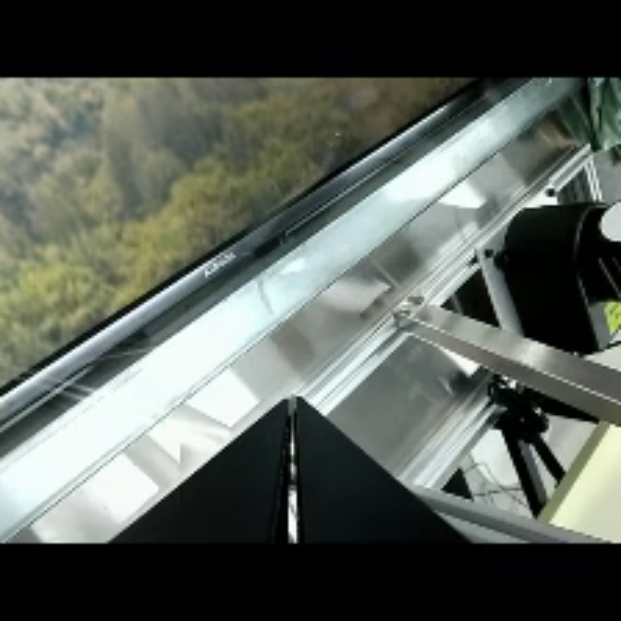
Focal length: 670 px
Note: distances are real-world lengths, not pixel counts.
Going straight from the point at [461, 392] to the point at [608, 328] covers 14.3 centimeters.
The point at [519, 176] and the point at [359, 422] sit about 32.5 centimeters from each other.
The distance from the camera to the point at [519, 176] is 68.0 centimeters.
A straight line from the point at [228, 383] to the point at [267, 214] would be 13.1 centimeters long.
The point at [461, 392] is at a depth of 62.4 centimeters.
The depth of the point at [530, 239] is 60.4 centimeters.
